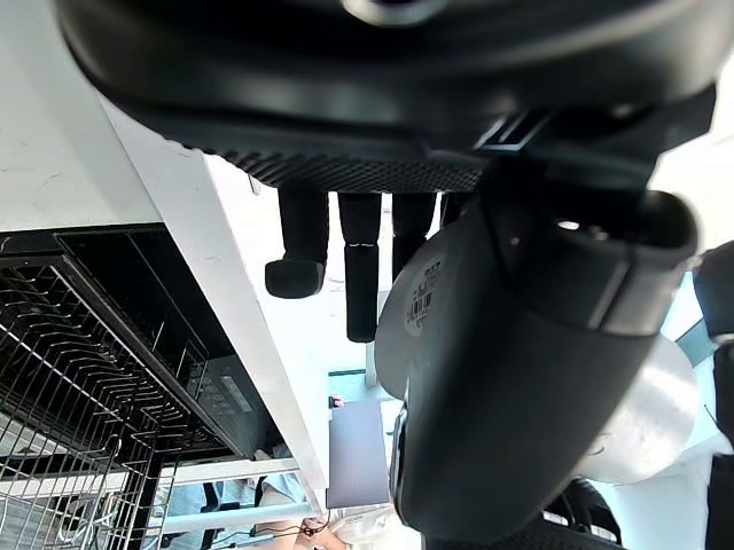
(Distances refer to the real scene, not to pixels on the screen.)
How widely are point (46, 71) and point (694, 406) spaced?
31.4 centimetres

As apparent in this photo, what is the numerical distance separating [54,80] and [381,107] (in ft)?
0.781

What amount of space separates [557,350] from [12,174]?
0.324m

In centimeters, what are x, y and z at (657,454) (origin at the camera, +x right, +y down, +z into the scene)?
(8.1, 4.8, 9.9)

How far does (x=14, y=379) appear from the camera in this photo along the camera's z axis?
401 mm

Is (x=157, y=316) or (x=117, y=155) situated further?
(x=157, y=316)

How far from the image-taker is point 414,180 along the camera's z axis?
0.270ft

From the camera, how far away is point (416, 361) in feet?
0.229

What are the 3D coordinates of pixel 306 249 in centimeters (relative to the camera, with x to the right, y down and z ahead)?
(-3.1, -1.7, 14.1)

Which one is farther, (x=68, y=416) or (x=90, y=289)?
(x=68, y=416)

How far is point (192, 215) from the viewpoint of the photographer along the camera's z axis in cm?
21.8

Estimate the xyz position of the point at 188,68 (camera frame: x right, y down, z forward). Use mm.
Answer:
(-23, -26, 40)

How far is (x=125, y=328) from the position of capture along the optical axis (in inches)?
13.52

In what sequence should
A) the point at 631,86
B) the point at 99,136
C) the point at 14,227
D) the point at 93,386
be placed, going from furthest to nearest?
the point at 93,386
the point at 14,227
the point at 99,136
the point at 631,86

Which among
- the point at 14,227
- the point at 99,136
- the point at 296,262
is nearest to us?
the point at 296,262

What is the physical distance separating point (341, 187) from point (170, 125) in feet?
0.164

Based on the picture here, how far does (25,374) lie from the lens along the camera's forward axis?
1.345 feet

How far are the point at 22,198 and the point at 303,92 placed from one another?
30.5cm

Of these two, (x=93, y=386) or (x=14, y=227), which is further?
(x=93, y=386)

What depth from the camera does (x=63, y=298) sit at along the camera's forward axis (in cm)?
32.1

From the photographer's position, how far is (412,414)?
68 mm

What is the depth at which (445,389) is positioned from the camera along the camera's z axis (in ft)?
0.181

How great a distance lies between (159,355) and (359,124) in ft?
1.422
